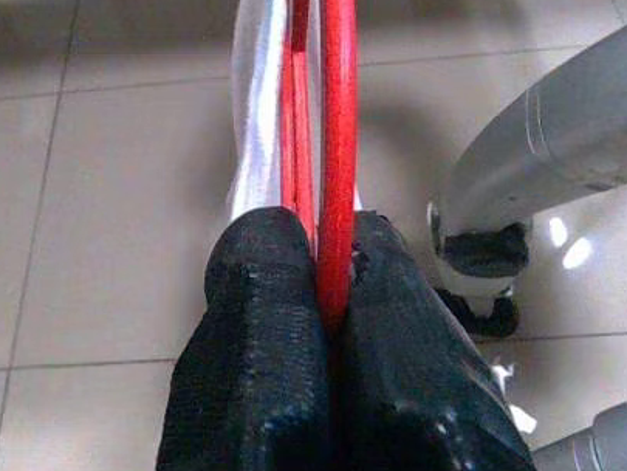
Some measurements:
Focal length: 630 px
the spot at pixel (342, 412) camera range: 6.5 cm
the spot at pixel (27, 298) camera range: 97.2 cm
the spot at pixel (465, 183) camera range: 61.2 cm
the spot at pixel (338, 428) camera range: 6.5 cm
the spot at pixel (45, 405) camera range: 90.1 cm
the spot at pixel (291, 165) camera range: 13.2 cm
depth at the spot at pixel (553, 335): 94.2 cm
